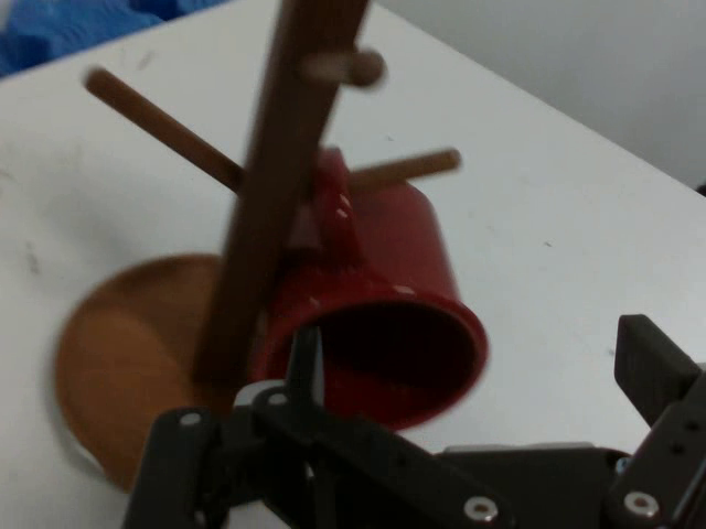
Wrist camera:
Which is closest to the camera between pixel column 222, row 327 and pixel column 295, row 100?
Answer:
pixel column 295, row 100
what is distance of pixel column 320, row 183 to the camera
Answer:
247 millimeters
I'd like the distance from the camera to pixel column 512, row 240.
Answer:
504 millimeters
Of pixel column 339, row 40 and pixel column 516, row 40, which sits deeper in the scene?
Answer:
pixel column 516, row 40
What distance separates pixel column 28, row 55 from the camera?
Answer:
565 millimeters
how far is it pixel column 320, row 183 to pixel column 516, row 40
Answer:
913 millimeters
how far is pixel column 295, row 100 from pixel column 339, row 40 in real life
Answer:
25 millimeters
